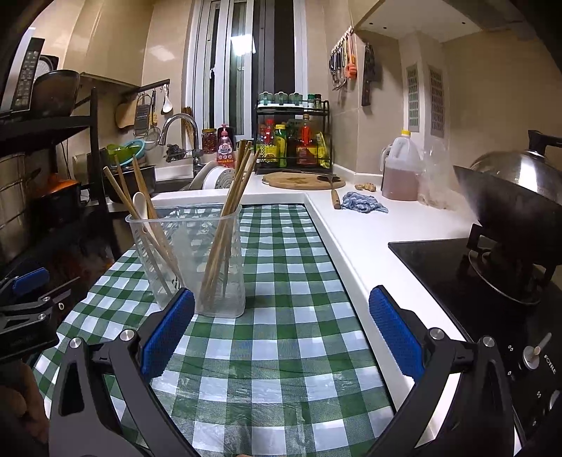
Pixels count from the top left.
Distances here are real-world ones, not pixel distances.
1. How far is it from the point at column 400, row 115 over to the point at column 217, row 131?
around 98.8cm
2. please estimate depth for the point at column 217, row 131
around 115.4cm
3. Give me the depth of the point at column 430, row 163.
around 56.1cm
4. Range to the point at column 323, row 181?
around 79.4cm
